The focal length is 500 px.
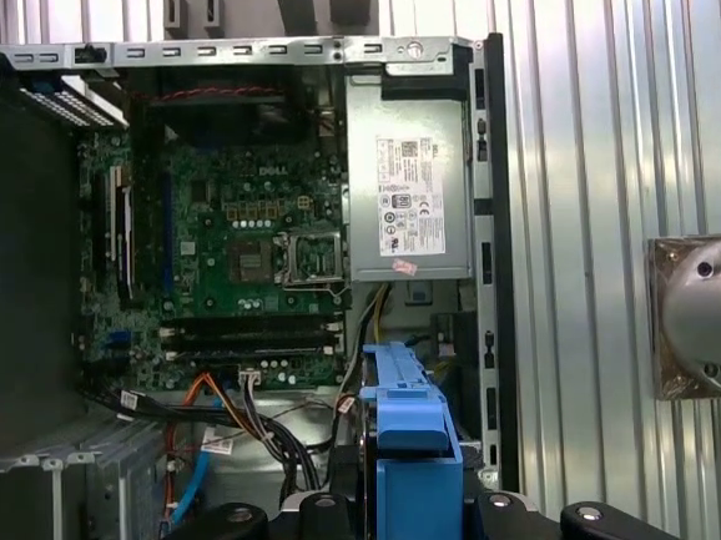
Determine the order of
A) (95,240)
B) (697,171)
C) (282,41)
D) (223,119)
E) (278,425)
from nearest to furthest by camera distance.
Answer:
1. (282,41)
2. (223,119)
3. (278,425)
4. (95,240)
5. (697,171)

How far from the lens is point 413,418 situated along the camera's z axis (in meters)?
0.124

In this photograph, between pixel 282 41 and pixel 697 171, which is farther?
pixel 697 171

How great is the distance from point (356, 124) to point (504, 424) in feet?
0.704

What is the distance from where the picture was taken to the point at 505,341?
307mm

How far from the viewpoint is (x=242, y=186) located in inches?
18.26

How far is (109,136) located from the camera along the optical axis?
1.525ft

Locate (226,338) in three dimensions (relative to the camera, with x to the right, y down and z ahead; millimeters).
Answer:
(-122, 63, 452)

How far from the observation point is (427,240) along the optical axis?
322mm

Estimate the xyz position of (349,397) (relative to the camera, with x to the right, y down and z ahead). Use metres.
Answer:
(-0.009, 0.113, 0.438)

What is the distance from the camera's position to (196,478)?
0.404 meters

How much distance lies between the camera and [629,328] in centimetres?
48.1

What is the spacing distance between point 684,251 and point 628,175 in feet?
0.301

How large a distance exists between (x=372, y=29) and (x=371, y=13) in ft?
0.053

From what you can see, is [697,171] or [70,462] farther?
[697,171]

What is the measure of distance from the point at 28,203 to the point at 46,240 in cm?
3.8

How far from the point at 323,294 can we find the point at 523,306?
0.643 feet

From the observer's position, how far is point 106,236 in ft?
1.488

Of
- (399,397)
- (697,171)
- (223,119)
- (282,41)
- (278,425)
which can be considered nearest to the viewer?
(399,397)

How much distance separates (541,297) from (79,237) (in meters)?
0.443

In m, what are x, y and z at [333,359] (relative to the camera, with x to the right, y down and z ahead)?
(-0.024, 0.083, 0.456)

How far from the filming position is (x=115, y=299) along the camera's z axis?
0.459 m
